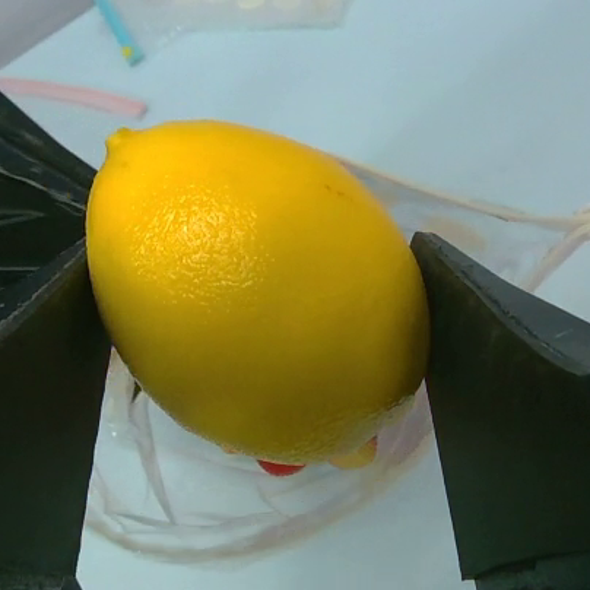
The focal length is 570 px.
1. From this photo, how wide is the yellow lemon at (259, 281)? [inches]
About 2.9 in.
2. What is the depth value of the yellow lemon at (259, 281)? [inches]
About 4.4 in.
